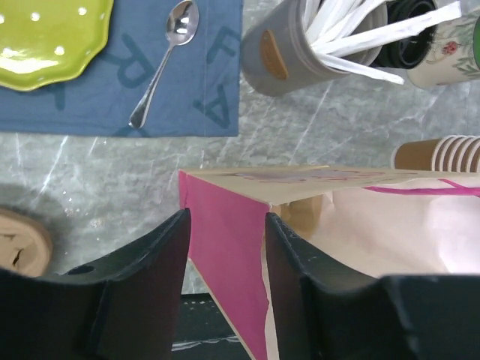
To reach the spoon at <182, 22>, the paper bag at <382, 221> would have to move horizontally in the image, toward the left.
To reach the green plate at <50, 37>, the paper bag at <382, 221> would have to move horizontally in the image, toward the left.
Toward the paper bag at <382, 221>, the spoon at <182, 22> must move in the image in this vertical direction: down.
